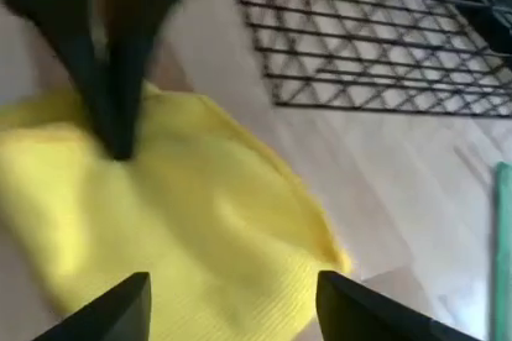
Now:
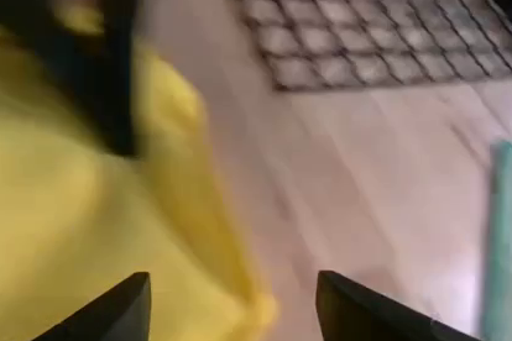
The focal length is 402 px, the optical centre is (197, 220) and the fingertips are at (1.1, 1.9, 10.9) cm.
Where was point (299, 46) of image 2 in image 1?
[303, 71]
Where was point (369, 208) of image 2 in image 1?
[389, 215]
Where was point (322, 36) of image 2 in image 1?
[324, 64]
